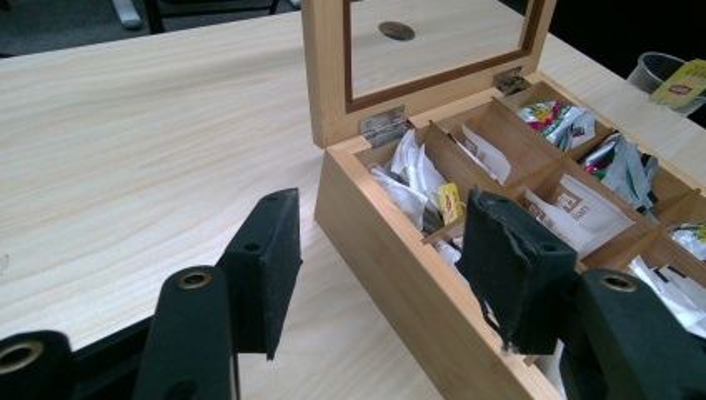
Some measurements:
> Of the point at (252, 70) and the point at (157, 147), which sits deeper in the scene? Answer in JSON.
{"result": "point at (252, 70)"}
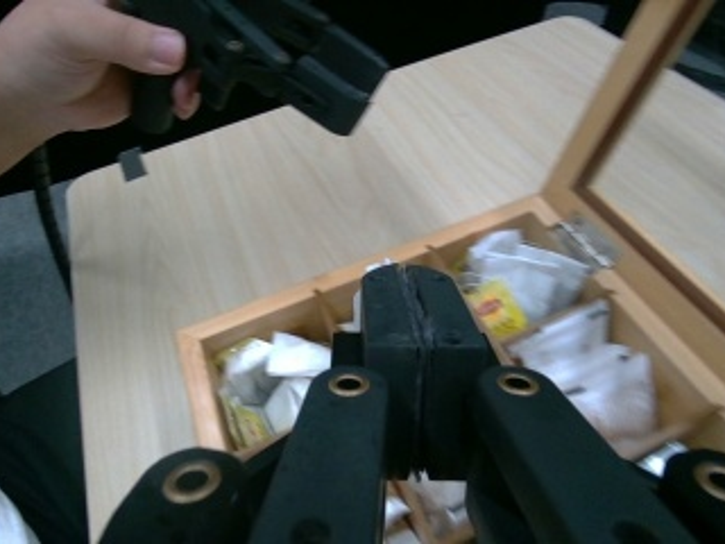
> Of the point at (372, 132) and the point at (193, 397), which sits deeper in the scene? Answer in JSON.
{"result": "point at (372, 132)"}
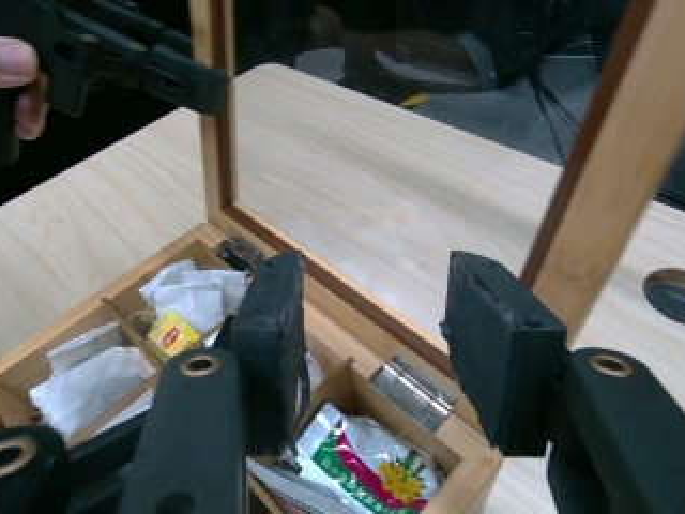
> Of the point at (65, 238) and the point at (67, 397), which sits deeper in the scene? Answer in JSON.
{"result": "point at (65, 238)"}
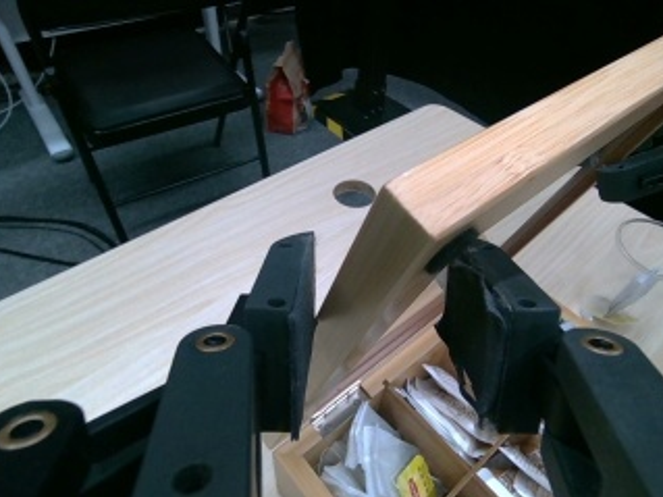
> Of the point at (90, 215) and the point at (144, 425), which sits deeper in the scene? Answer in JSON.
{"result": "point at (90, 215)"}
